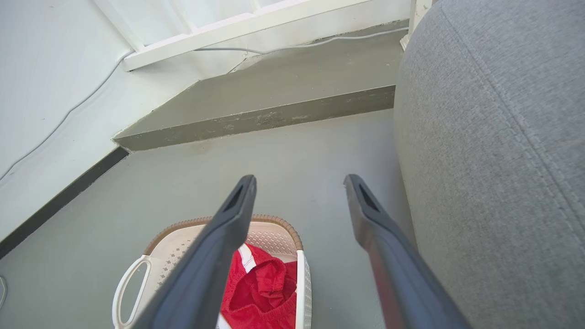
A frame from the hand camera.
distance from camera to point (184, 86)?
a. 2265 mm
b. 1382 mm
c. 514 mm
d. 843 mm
d. 843 mm
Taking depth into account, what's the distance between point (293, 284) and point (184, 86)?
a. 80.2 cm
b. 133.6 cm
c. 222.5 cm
a. 80.2 cm
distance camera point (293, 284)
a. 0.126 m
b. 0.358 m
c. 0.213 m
b. 0.358 m
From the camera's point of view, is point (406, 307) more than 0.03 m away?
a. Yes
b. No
a. Yes
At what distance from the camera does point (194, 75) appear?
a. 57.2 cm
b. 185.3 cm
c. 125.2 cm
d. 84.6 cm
d. 84.6 cm
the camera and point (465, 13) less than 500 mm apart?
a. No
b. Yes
b. Yes
